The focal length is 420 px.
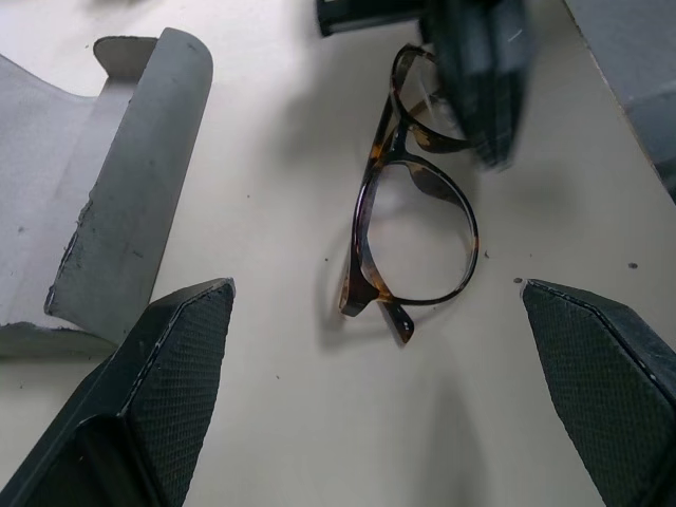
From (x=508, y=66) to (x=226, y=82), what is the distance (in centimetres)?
14.7

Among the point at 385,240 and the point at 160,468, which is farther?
the point at 385,240

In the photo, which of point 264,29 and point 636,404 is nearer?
point 636,404

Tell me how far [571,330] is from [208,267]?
12.8 centimetres

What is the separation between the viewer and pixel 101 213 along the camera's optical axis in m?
0.143

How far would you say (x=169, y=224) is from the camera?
0.585 feet

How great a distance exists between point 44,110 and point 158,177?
4.49 inches

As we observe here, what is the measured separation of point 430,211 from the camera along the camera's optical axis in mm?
157

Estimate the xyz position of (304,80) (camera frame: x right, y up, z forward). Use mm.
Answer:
(-16, 87, 207)

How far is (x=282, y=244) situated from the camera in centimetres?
16.3

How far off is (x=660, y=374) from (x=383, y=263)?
0.096m

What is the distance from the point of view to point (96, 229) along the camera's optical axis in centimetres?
14.0

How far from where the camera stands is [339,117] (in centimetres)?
19.0

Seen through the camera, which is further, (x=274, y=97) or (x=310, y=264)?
(x=274, y=97)

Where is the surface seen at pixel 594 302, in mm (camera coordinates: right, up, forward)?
(49, -9, 78)

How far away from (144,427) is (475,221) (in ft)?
0.414

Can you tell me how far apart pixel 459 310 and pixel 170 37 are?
0.177 m

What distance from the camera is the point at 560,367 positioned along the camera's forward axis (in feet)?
0.279

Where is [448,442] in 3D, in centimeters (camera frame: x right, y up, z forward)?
(3.2, -5.4, 11.9)

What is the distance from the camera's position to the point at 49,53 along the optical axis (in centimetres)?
26.8

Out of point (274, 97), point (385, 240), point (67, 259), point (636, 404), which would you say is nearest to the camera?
point (636, 404)

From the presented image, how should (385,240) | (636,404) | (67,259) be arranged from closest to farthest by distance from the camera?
(636,404)
(67,259)
(385,240)

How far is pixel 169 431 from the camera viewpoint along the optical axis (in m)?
0.067
